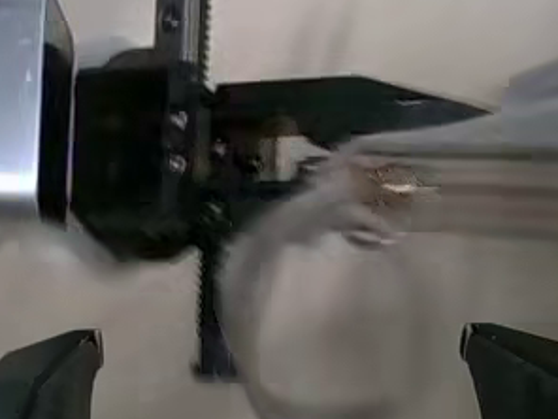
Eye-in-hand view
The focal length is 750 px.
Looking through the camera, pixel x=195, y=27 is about 7.5 in away.
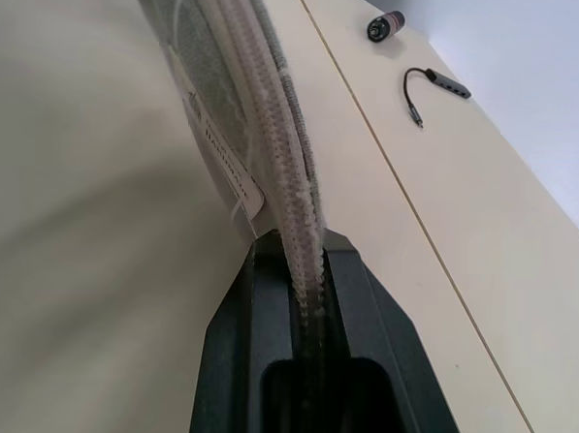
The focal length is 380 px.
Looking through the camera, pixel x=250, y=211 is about 3.9 in away.
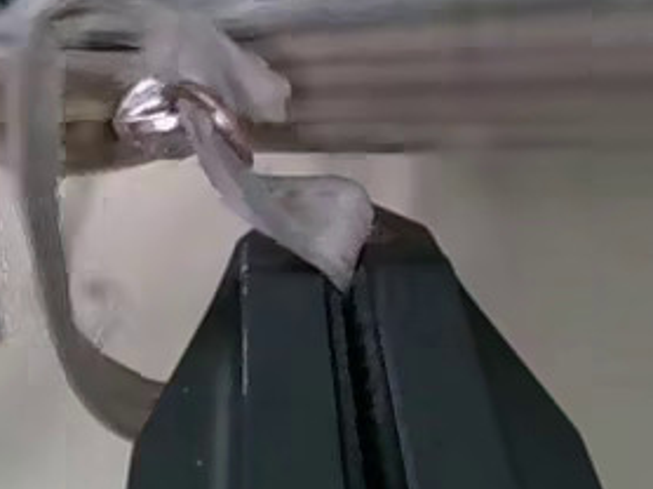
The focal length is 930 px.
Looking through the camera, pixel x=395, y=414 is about 2.6 in away.
